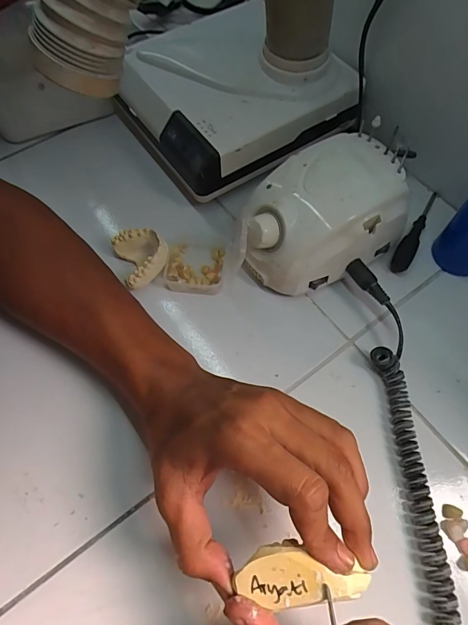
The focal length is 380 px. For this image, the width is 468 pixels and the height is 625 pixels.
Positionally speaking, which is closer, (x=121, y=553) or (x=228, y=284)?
(x=121, y=553)

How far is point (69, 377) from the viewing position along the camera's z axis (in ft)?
1.008

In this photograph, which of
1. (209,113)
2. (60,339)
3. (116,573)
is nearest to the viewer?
(116,573)

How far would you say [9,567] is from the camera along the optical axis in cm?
26.3

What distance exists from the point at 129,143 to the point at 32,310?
22.4 cm

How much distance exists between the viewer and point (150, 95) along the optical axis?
1.171 feet

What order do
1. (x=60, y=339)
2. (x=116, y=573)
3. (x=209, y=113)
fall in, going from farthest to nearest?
(x=209, y=113), (x=60, y=339), (x=116, y=573)

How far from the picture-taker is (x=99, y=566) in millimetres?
264

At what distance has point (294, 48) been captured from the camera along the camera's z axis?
0.336m

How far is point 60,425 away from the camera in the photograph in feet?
0.984

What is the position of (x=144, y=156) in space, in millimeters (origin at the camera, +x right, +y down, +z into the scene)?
(-98, -171, 416)

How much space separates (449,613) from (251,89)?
0.431 meters

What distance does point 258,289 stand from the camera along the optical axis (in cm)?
36.0

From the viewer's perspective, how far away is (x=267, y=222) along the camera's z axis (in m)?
0.313

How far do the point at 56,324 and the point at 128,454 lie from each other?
0.115 metres

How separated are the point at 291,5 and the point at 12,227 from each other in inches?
10.92

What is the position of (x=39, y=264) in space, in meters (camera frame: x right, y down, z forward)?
(-0.145, -0.036, 0.281)

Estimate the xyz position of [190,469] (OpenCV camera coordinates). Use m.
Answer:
(-0.026, 0.093, 0.225)

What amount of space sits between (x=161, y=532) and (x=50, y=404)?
0.131 m

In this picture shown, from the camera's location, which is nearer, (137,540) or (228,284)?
(137,540)

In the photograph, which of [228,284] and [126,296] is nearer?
[126,296]

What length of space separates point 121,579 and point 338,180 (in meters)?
0.334

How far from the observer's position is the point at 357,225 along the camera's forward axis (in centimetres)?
30.6
